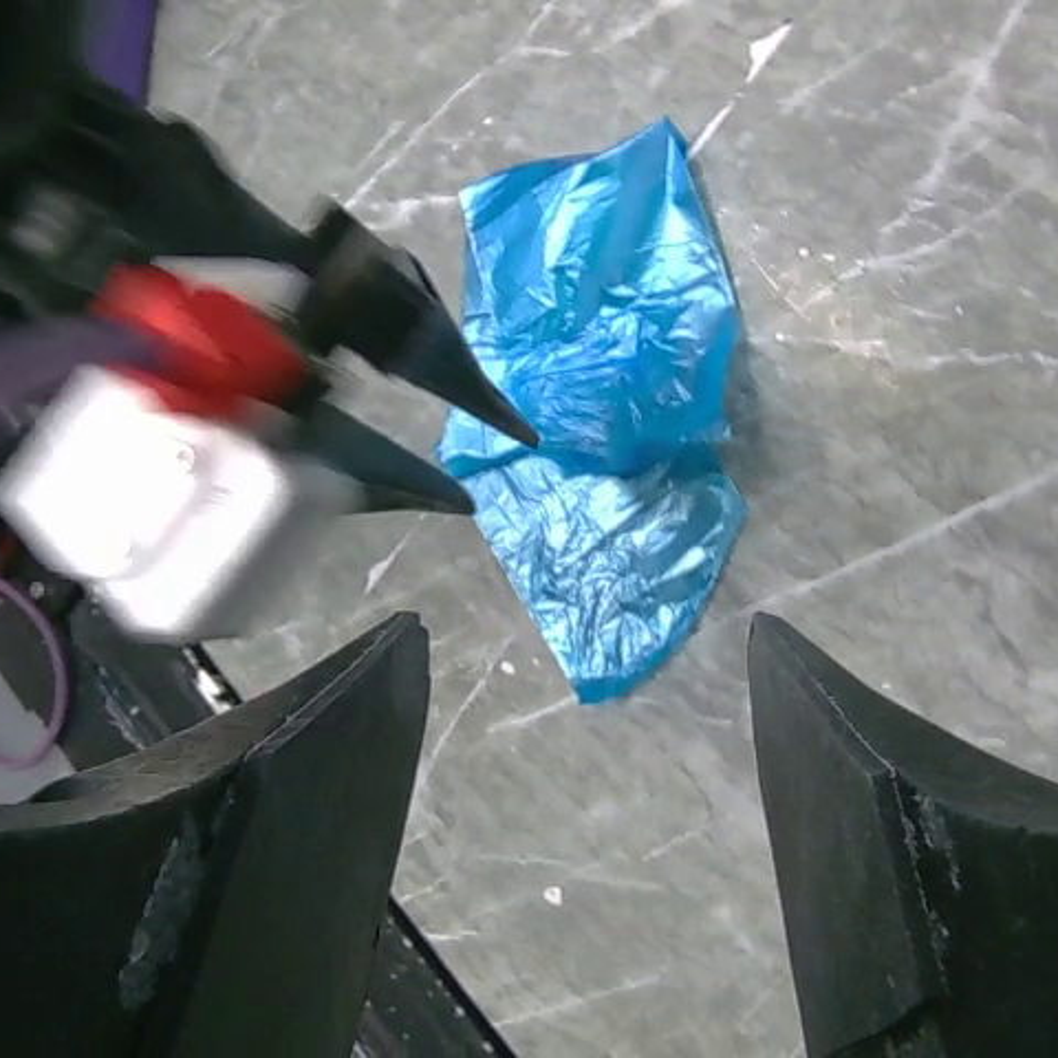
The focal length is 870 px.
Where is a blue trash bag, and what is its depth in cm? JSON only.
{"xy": [602, 318], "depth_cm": 38.0}
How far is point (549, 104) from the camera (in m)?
0.406
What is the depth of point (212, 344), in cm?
13.6
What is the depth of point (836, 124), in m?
0.354
